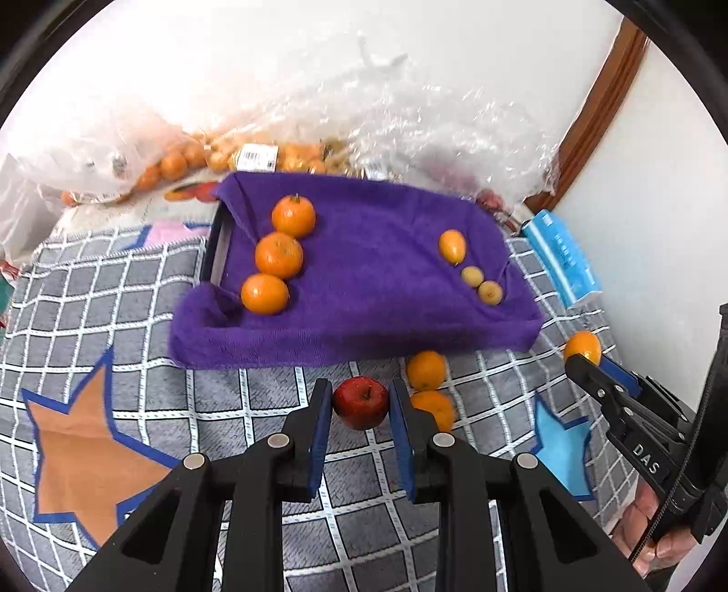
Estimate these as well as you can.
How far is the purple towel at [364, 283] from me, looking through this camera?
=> Approx. 25.8 centimetres.
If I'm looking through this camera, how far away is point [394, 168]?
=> Approx. 33.8 centimetres.
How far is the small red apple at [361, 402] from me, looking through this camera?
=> Approx. 10.8 centimetres.
